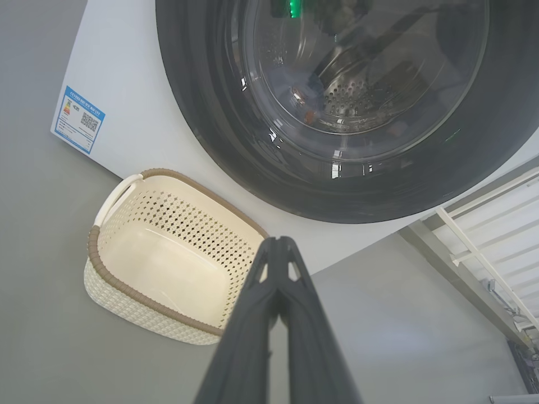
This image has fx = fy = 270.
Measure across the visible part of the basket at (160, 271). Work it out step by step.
Real size ≈ 22.8 cm
Endpoints: (136, 324), (200, 186)
Size in pixels = √((200 - 136)² + (324 - 186)²) = 152 px
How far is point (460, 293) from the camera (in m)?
1.611
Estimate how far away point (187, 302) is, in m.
0.486
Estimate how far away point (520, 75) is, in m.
0.289
